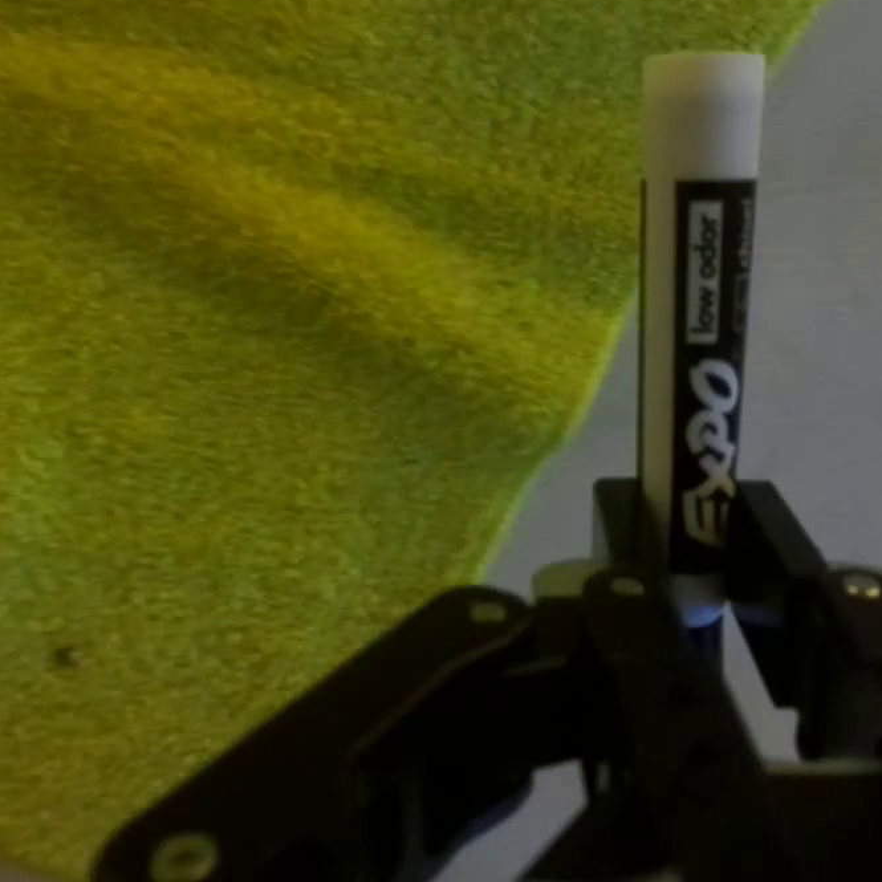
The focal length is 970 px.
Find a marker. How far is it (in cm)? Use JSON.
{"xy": [704, 88], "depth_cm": 13.2}
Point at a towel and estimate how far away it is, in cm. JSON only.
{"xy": [151, 200], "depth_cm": 19.8}
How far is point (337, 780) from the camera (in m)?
0.09
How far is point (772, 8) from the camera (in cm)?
19.9
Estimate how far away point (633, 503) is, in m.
0.16
